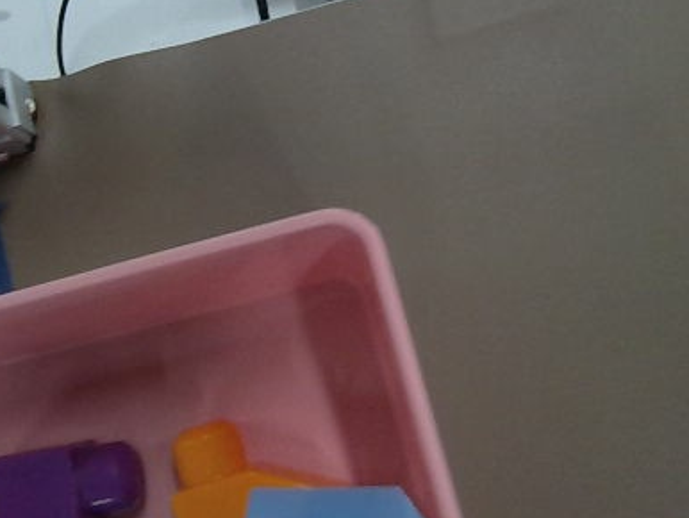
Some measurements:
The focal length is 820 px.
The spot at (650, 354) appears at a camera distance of 33.0 centimetres.
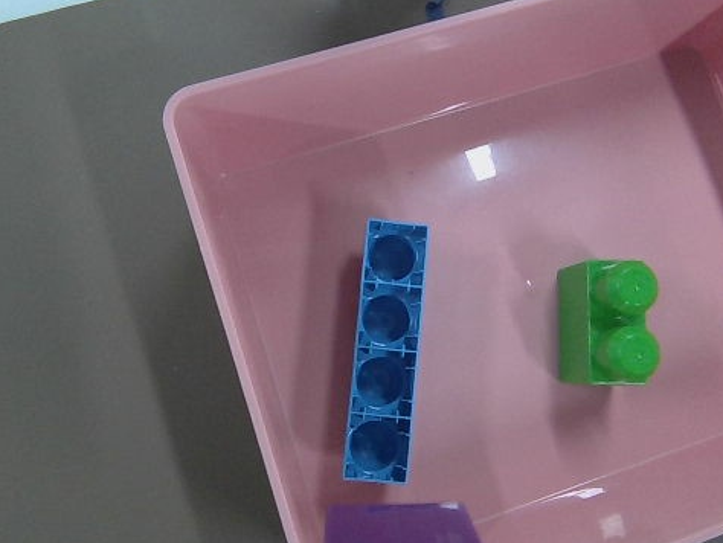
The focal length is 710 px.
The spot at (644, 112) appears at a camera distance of 42.4 centimetres.
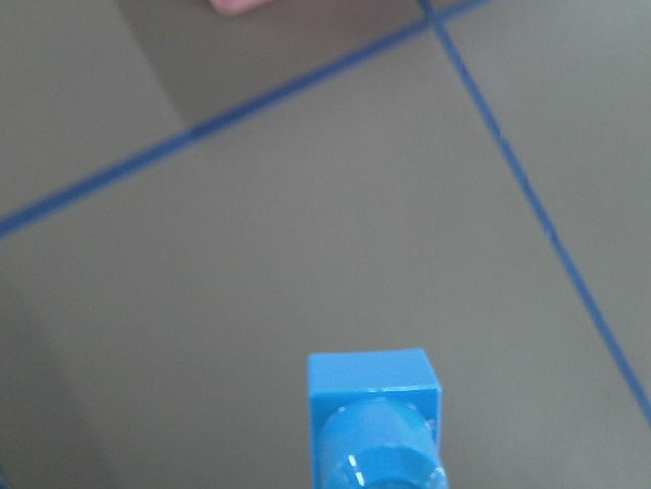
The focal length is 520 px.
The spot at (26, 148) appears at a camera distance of 32.2 centimetres.
